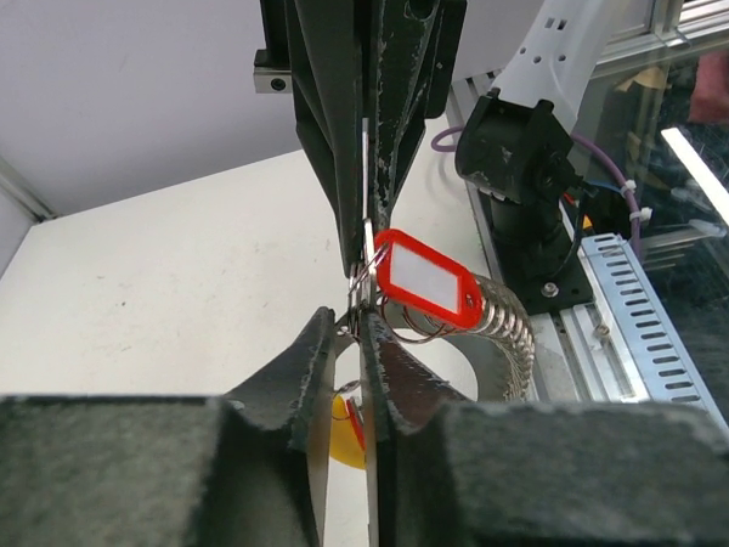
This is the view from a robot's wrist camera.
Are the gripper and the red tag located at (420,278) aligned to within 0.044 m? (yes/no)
Yes
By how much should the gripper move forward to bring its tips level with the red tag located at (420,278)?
0.007 m
